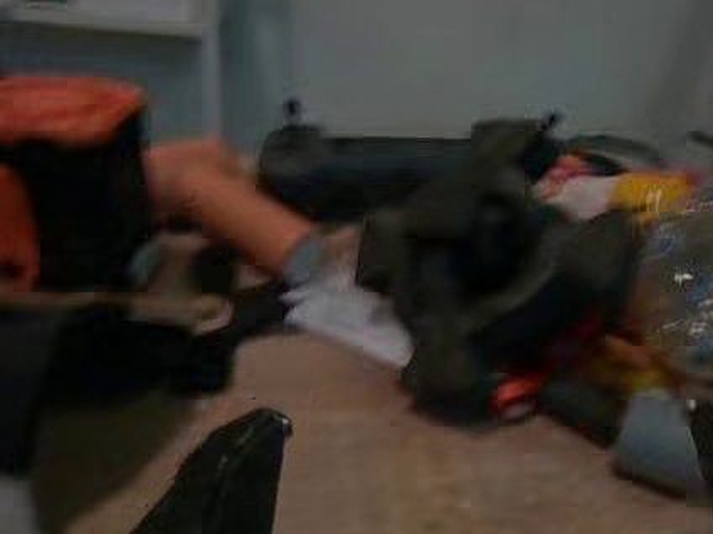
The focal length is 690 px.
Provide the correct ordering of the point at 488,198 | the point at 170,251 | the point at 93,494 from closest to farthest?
the point at 93,494
the point at 488,198
the point at 170,251

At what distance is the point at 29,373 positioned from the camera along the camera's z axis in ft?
0.622

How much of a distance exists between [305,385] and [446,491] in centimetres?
7.1

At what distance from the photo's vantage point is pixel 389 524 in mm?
209

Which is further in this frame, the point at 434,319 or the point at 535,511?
the point at 434,319

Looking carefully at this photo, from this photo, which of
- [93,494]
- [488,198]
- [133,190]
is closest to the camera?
[93,494]

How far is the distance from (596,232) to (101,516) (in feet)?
0.595

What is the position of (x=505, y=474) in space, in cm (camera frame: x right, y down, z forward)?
(5.2, 7.2, 23.0)

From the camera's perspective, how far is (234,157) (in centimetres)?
37.7

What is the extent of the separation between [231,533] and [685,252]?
0.189 meters

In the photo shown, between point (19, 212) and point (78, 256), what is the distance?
0.025m

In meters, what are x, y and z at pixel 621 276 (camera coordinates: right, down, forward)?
(0.088, 0.003, 0.221)

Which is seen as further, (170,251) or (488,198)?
(170,251)

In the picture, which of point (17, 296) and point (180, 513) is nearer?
point (180, 513)

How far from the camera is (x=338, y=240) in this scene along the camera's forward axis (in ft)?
1.113

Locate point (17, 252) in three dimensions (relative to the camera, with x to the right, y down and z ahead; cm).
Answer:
(-12.5, -0.5, 26.7)

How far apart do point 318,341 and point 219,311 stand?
0.147 feet

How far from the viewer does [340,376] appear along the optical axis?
0.271 m

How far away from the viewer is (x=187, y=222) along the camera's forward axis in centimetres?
35.2

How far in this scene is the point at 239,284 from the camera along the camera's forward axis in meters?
0.322

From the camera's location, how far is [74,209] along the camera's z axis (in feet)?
0.873

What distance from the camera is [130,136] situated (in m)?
0.283

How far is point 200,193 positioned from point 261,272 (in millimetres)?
51
